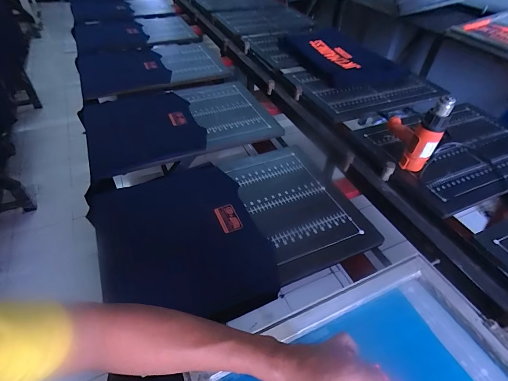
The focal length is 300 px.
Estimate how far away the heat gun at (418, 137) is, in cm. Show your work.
Opposite edges: (387, 128), (456, 100)
Physical size ≈ 21.1 cm
Apparent size = √((456 - 387)² + (128 - 100)²) = 74 px
Depth = focal length × physical size / apparent size = 300 × 21.1 / 74 = 85.5 cm
